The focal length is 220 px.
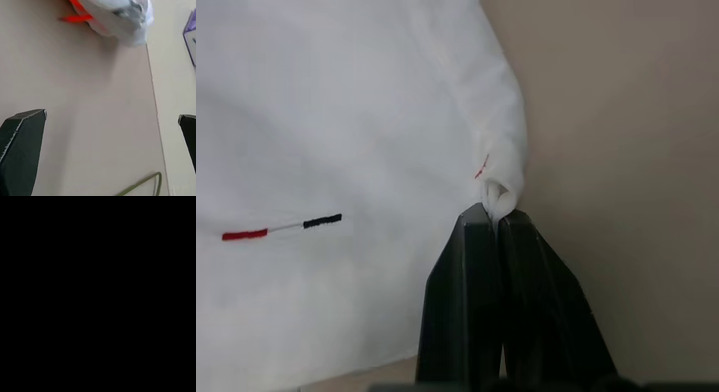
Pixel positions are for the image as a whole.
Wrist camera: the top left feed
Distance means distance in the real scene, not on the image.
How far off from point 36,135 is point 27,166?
1.6 centimetres

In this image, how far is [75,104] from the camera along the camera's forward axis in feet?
0.624

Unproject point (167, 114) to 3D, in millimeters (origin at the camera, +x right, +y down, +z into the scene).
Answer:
(112, 27, 354)

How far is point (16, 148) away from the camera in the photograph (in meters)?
0.067

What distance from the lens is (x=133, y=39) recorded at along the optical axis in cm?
20.2

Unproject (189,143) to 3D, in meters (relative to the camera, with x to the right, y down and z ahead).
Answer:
(0.040, 0.020, 0.094)

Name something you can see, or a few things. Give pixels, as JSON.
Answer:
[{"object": "hanger wire", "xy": [131, 189]}]

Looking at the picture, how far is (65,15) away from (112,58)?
0.253ft

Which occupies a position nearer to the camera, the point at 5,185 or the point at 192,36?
the point at 5,185

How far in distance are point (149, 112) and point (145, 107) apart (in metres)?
0.013

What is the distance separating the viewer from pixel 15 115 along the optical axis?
0.088 meters

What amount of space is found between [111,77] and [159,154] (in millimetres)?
150

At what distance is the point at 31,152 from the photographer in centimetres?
8.1

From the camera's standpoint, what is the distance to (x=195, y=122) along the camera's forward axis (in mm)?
88

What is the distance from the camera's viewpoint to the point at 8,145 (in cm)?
6.4

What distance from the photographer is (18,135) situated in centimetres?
6.9
